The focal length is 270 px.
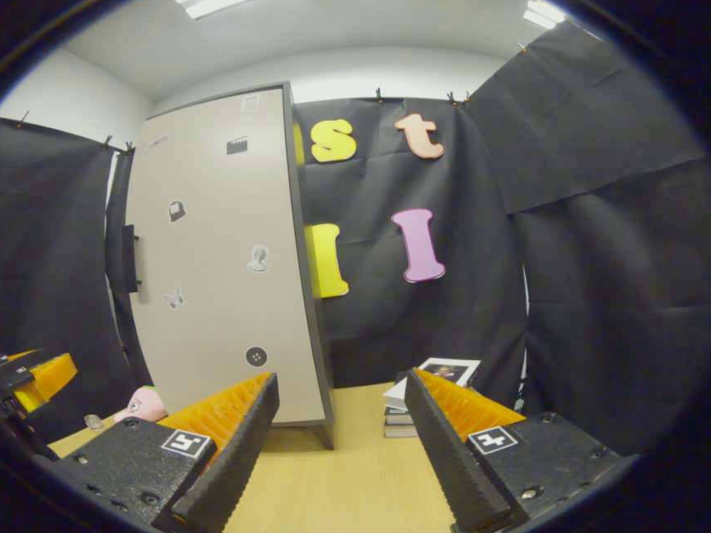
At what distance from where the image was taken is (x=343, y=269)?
3.354ft

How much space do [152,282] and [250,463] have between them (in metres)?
0.53

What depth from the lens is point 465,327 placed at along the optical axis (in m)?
0.98

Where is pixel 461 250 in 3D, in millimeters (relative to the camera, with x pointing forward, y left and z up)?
(991, -425, 72)

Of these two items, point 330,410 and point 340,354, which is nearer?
point 330,410

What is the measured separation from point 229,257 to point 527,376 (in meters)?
1.32

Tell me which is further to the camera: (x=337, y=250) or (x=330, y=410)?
(x=337, y=250)

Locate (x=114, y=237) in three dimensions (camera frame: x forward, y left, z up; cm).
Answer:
(93.6, 125.0, 18.6)

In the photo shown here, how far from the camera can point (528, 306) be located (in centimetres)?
96.3

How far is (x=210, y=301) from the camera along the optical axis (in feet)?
1.47

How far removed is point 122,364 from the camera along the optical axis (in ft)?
2.74

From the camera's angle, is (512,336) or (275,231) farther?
(512,336)

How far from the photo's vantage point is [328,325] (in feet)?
3.31

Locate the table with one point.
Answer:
(341,497)

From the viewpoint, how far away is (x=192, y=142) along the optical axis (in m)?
0.46

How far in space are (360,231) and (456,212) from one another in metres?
0.41

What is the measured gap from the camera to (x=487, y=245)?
980 millimetres

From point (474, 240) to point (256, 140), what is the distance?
0.88 meters
